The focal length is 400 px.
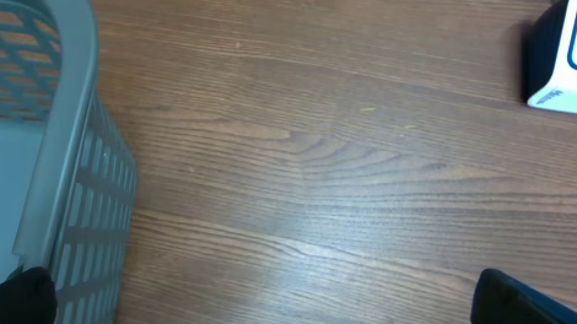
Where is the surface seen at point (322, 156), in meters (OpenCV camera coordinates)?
(0.038, -0.007, 0.473)

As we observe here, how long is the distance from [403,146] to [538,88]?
0.553 ft

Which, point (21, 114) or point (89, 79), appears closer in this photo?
point (89, 79)

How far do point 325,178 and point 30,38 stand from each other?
0.321m

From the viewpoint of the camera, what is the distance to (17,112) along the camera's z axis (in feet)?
1.312

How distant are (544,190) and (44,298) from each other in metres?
0.537

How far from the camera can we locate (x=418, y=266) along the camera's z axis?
0.457m

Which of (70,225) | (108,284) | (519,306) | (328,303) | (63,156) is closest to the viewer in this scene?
(519,306)

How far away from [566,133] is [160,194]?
49.5 cm

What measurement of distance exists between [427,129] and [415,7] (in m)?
0.166

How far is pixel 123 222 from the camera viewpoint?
0.379 m

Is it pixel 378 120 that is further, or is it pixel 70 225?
pixel 378 120

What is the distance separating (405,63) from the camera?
1.670ft

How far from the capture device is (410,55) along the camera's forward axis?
512mm

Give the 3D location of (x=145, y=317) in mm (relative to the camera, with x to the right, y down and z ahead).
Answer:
(-153, 166, 418)

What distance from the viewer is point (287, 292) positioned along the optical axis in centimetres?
43.7

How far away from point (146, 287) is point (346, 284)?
0.218m

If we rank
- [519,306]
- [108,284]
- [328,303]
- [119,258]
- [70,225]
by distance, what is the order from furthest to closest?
[328,303]
[119,258]
[108,284]
[70,225]
[519,306]

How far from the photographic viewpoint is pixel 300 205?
0.459 meters

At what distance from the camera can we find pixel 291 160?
46.9 centimetres

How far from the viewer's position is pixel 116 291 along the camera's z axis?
0.383 metres

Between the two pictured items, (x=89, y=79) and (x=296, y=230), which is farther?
(x=296, y=230)

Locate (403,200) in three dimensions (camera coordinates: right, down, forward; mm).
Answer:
(131, 44, 471)
